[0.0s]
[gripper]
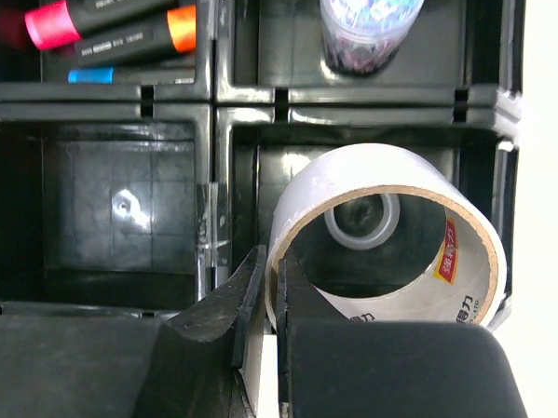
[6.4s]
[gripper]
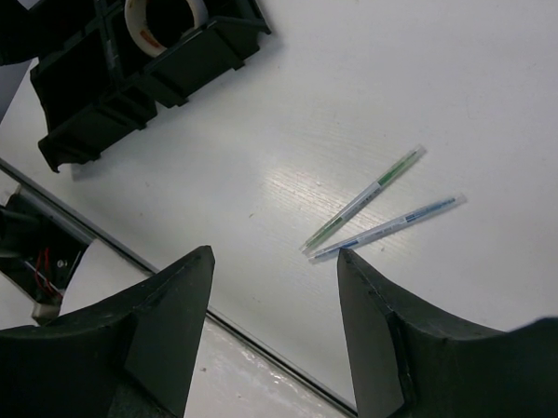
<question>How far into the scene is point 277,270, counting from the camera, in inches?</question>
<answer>14.9in.</answer>
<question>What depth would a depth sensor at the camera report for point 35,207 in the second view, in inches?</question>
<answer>21.8in.</answer>
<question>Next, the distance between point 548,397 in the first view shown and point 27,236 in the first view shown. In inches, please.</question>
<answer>15.5in.</answer>
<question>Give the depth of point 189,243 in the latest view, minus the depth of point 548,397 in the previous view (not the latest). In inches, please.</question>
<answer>7.0in.</answer>
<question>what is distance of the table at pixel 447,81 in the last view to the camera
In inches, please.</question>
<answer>13.5in.</answer>
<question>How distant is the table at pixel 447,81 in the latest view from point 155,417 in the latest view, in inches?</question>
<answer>14.2in.</answer>
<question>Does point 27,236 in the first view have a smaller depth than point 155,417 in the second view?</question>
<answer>Nope.</answer>
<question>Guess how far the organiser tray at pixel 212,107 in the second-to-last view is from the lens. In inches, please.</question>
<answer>7.4in.</answer>
